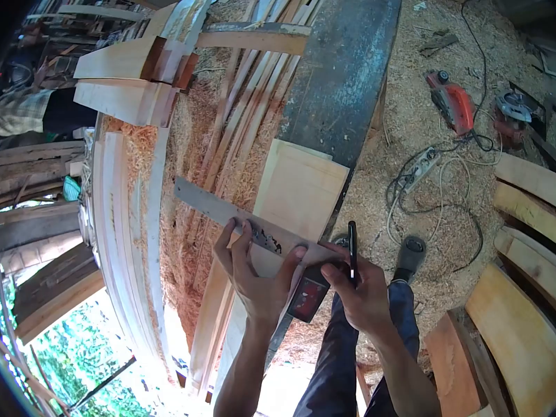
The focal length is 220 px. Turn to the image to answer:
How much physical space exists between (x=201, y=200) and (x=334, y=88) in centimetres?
26.1

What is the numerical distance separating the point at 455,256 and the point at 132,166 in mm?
1180

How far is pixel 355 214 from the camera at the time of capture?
2.585 feet

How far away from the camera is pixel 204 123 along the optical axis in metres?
0.91

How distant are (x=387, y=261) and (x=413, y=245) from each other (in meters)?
0.15

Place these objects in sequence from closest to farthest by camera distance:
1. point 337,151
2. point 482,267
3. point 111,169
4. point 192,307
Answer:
point 337,151, point 111,169, point 482,267, point 192,307

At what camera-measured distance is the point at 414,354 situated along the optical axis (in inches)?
15.40

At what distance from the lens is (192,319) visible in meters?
0.96

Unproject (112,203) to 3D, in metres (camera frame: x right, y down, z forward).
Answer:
(-0.475, -0.015, 0.476)

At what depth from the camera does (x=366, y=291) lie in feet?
0.72

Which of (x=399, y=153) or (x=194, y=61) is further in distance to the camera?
(x=399, y=153)

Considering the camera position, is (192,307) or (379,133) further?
(192,307)

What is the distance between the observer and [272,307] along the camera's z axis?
260mm

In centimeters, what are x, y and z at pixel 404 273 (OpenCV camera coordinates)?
(50.4, 26.4, 72.4)

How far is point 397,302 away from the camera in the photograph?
0.58 m

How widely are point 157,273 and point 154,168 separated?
0.35 metres

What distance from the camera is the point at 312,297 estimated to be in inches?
10.89

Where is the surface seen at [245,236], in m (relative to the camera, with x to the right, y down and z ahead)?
(-0.044, 0.037, 0.280)

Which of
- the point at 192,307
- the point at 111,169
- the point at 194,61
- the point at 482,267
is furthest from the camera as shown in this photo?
the point at 192,307

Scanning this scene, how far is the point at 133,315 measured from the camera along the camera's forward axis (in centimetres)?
61.9

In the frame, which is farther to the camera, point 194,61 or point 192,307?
point 192,307

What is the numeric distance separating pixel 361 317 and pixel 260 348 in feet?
0.49

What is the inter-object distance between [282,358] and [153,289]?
100.0 cm
